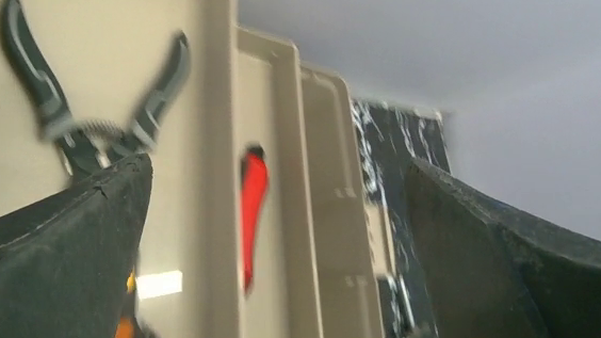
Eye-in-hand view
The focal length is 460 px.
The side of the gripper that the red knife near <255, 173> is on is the left.
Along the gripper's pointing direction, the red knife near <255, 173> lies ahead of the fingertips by 0.153 metres.
